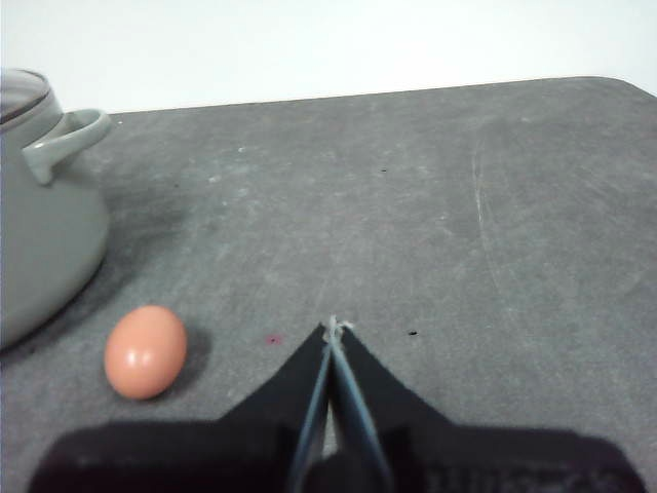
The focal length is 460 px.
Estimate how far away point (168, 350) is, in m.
0.26
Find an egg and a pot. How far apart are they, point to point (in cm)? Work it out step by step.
Egg: at (147, 343), depth ≈ 25.5 cm
Pot: at (55, 218), depth ≈ 30.2 cm
Difference in the image plane ≈ 10.6 cm
Depth difference = 30.2 − 25.5 = 4.7 cm
Distance = √(difference in the image plane² + depth difference²) = √(10.6² + 4.7²) = 11.6 cm
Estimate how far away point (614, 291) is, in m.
0.31
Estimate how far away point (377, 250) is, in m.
0.37
